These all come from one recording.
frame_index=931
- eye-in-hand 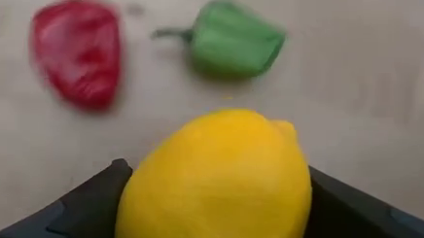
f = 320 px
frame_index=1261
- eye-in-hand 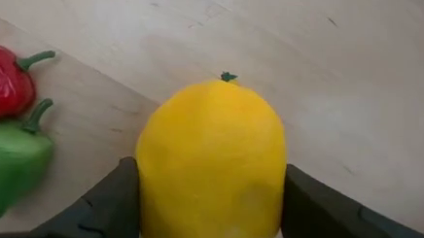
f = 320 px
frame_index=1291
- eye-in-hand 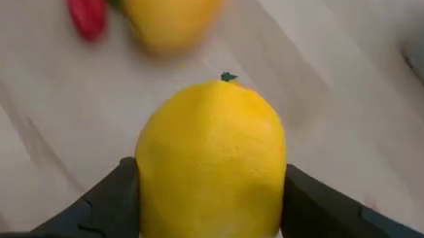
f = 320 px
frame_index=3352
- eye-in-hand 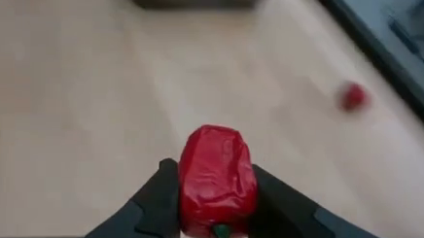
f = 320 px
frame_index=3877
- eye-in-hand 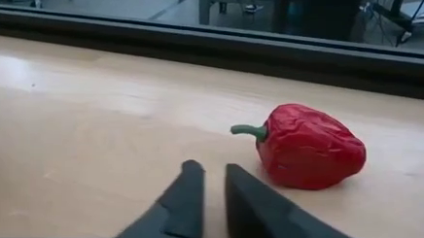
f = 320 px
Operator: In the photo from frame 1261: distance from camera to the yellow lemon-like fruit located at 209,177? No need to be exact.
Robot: 9 cm.
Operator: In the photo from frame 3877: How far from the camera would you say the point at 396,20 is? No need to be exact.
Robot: Approximately 278 cm.
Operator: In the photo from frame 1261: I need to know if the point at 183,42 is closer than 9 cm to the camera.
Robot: No
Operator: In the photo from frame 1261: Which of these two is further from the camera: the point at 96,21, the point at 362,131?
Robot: The point at 362,131.
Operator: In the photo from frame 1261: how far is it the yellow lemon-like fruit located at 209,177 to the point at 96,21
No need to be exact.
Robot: roughly 8 cm
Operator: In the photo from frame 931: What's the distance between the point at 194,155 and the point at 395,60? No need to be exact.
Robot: About 11 cm apart.
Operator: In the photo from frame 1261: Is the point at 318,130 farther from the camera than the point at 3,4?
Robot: Yes
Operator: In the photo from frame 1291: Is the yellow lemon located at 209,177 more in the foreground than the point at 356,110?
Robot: Yes
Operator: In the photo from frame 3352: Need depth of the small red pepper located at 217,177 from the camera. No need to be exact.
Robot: 9 cm or so.
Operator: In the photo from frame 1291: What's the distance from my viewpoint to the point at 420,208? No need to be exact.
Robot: I'd estimate 25 cm.
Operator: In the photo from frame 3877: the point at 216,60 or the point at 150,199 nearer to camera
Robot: Should be the point at 150,199.
